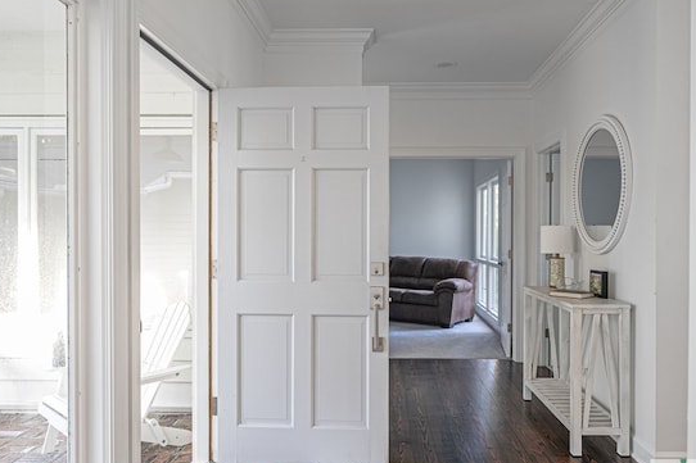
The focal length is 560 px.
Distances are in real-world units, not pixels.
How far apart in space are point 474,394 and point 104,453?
302 centimetres

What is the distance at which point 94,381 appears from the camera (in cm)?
182

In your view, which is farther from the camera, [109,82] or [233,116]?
[233,116]

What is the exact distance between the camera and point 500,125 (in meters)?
5.23

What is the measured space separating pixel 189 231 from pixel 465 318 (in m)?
4.88

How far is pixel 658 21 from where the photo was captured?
2.77 m

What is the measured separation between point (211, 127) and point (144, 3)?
1.02 metres

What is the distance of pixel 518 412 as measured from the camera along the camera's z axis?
379 cm

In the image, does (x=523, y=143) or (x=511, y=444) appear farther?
(x=523, y=143)

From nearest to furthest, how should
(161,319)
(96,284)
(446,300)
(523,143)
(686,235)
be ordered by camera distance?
(96,284) → (686,235) → (161,319) → (523,143) → (446,300)

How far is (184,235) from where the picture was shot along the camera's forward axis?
12.6ft

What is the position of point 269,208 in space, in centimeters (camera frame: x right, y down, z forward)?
(-41, -12, 292)

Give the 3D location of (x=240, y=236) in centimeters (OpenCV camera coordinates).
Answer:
(-56, 3, 293)

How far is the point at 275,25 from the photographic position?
3745mm

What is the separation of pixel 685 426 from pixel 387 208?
190cm

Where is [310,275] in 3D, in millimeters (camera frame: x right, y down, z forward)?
(-195, 227, 2892)

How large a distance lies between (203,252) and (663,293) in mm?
2408

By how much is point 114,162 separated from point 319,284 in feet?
4.30

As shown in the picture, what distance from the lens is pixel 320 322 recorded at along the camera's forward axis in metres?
2.90

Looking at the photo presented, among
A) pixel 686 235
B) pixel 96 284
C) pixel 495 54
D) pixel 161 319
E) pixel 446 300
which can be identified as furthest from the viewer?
pixel 446 300

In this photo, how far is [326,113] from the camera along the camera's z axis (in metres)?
2.90

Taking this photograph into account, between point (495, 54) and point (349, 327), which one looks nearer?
point (349, 327)

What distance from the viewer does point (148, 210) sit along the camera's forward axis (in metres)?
3.85
